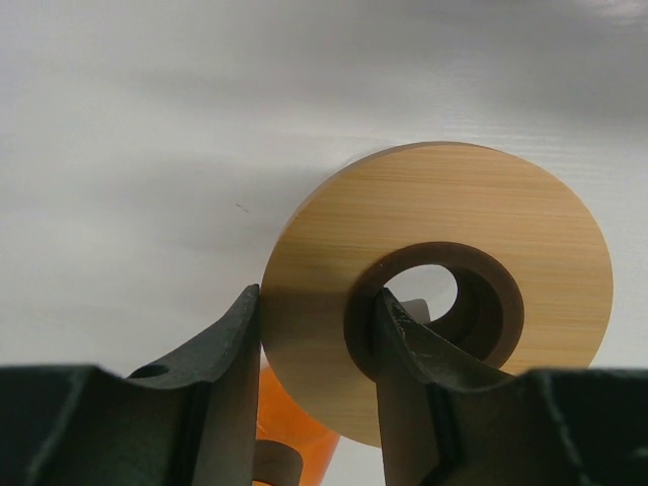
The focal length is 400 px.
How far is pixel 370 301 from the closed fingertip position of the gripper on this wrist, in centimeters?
2.2

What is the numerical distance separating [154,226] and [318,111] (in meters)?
0.15

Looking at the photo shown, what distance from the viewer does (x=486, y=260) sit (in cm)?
12.6

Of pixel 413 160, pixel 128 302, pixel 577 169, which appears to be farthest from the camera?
pixel 128 302

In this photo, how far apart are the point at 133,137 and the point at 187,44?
7.7 cm

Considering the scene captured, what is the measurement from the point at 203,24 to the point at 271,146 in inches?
3.42

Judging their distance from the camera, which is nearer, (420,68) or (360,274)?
(360,274)

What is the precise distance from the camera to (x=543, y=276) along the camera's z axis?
126 millimetres

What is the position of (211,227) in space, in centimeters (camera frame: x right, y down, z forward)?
(-8.8, -1.4, 29.8)

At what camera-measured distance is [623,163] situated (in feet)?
0.80

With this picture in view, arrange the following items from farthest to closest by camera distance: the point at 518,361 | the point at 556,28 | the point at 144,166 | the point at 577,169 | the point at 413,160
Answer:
the point at 144,166, the point at 577,169, the point at 556,28, the point at 518,361, the point at 413,160

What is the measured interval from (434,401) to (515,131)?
23.7 centimetres

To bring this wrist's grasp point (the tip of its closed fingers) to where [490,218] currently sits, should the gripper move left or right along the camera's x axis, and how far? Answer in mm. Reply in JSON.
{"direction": "right", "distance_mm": 52}

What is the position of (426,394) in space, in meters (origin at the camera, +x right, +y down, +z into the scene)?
(0.015, 0.023, 0.060)

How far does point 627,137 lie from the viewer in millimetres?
240

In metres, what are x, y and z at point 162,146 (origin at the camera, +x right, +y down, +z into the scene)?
(-0.118, -0.072, 0.282)

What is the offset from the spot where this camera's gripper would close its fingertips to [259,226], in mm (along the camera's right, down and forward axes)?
(-48, -32, 143)

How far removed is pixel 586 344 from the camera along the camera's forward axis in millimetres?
133

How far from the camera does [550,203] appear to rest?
4.63 inches

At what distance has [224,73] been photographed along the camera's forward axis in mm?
260

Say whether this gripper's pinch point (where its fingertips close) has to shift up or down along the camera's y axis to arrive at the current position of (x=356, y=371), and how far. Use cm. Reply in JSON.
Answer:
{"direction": "down", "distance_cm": 2.8}

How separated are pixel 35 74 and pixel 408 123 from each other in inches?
10.36

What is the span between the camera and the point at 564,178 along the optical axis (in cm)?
25.3

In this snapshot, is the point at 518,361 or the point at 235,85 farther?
the point at 235,85

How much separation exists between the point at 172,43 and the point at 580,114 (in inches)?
10.35

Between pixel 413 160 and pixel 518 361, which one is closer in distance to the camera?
pixel 413 160

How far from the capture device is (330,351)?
0.14 metres
